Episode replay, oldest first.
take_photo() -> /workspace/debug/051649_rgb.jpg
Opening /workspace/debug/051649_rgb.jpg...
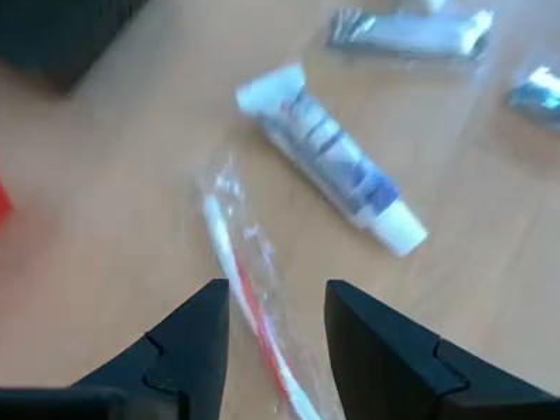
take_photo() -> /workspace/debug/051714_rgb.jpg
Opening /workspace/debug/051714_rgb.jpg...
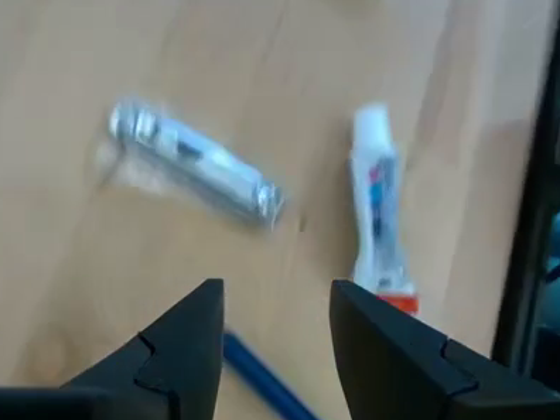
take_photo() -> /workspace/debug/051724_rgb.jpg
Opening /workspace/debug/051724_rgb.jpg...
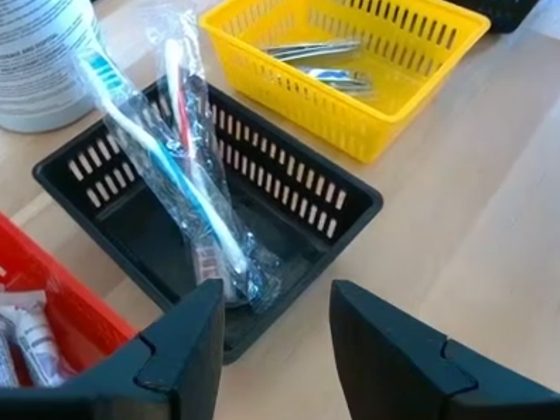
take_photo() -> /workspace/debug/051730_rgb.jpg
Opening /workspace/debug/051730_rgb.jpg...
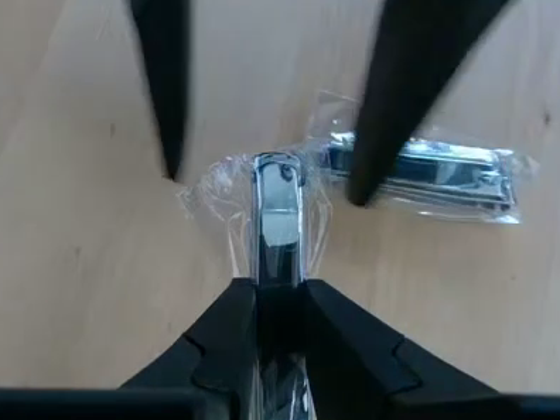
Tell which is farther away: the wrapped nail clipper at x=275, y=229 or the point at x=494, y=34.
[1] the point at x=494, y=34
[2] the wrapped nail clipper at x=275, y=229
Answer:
[1] the point at x=494, y=34
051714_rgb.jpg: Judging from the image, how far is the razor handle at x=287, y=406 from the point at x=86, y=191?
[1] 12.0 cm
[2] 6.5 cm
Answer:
[1] 12.0 cm
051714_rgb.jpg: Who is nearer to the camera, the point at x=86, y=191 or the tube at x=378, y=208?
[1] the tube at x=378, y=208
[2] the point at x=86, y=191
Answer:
[2] the point at x=86, y=191
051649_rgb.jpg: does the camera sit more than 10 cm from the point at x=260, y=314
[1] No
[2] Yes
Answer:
[2] Yes
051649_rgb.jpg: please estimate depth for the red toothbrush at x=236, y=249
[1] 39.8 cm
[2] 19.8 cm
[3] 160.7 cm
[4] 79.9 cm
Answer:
[2] 19.8 cm
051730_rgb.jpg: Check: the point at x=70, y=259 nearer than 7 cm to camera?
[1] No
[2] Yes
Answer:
[1] No
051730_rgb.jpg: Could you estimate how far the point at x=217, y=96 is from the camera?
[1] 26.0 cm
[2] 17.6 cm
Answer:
[2] 17.6 cm
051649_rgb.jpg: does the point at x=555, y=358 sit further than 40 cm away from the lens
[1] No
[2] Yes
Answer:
[1] No
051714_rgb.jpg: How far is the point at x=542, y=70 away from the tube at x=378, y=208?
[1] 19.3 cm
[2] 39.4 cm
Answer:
[1] 19.3 cm
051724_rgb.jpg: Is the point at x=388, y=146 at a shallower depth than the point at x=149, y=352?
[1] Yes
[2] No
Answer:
[2] No
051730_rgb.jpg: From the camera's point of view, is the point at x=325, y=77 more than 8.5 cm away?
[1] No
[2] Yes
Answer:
[2] Yes
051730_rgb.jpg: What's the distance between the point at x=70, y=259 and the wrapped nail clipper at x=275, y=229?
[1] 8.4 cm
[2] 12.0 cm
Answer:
[1] 8.4 cm
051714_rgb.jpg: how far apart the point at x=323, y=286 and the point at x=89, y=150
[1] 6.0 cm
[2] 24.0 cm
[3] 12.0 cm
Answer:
[3] 12.0 cm
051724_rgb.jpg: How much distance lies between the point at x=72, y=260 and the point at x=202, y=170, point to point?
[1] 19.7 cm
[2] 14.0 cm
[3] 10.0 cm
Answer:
[3] 10.0 cm
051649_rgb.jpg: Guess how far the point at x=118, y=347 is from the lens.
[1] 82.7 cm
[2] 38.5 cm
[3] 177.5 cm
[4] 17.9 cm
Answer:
[4] 17.9 cm
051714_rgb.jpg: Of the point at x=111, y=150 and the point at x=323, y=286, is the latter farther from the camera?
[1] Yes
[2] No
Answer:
[1] Yes
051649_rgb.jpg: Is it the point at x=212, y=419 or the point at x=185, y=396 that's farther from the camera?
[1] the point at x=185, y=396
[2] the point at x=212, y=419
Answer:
[2] the point at x=212, y=419
